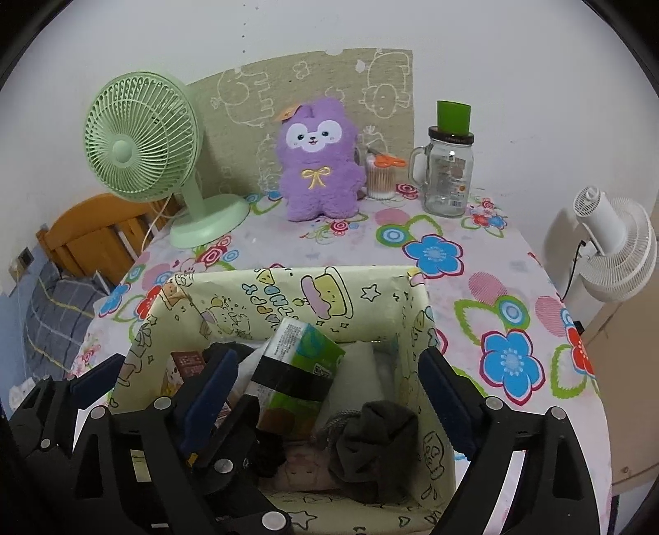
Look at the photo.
Question: How distant is the yellow cartoon-print box near column 304, row 291 from the dark grey drawstring pouch near column 370, row 439?
Answer: Approximately 107 mm

Question: depth from camera for the yellow cartoon-print box near column 304, row 291
Answer: Approximately 178 mm

Question: Need depth of the green tissue pack near column 304, row 361 from the camera.
Answer: Approximately 147 mm

